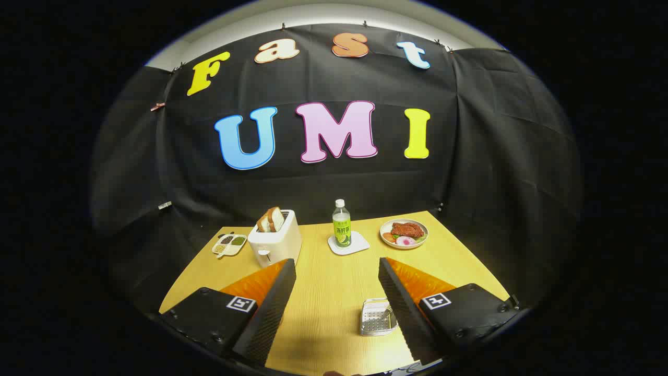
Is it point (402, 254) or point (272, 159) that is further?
point (272, 159)

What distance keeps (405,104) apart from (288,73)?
58.6 cm

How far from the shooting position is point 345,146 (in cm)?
76.0

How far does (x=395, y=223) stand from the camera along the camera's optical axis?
2.345 ft

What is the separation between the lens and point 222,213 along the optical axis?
85.8cm

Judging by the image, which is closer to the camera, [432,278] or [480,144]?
[432,278]

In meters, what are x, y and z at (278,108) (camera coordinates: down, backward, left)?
(-0.455, -0.655, 0.276)

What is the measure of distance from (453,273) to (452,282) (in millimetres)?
44

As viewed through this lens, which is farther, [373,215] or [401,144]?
[373,215]

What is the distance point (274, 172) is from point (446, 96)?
42.01 inches

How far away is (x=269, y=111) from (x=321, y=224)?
0.68 meters

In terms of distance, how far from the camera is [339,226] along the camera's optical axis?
567mm

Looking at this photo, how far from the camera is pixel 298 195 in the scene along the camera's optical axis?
83.8 cm

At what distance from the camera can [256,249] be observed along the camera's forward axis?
1.514 ft

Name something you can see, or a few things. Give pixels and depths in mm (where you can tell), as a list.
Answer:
- divided dish (229, 244): 666 mm
- wooden table (323, 308): 357 mm
- green-labelled bottle (341, 224): 565 mm
- small silvery wire cutlery holder (374, 317)
- white toaster (274, 241): 458 mm

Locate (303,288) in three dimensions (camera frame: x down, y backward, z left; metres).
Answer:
(0.322, -0.437, 0.104)

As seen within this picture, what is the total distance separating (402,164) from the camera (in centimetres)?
81.5

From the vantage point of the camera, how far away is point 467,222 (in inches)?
31.72
